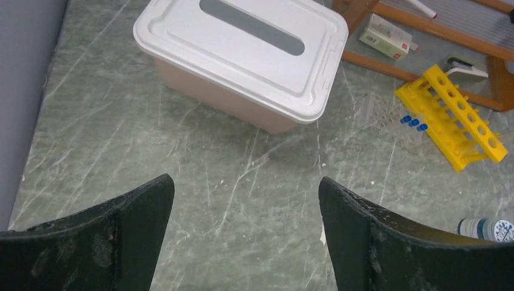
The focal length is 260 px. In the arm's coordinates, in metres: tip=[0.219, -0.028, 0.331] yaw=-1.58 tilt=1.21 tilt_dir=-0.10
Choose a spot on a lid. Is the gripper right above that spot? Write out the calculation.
Lid: pixel (263, 45)
Where the gripper would land: (209, 213)
Offset right in the image ≈ 0.054 m
Offset up in the image ≈ 0.229 m
Image right, in the arm's axes = (cos(yaw), sin(yaw)) = (cos(-1.58), sin(-1.58)) = (-0.009, -1.000)
Image up, in the arm's axes = (-sin(yaw), cos(yaw)) = (1.000, -0.009)
Move = offset right × image right + offset up × image up = 0.054 × (-0.009, -1.000) + 0.229 × (1.000, -0.009) = (0.229, -0.056) m
Target = tip + move = (0.219, -0.028) + (0.229, -0.056) = (0.448, -0.084) m
Length of the move = √(0.229² + (-0.056)²) = 0.236 m
Lined up (within 0.02 m)? 0.236 ≥ 0.02, so no
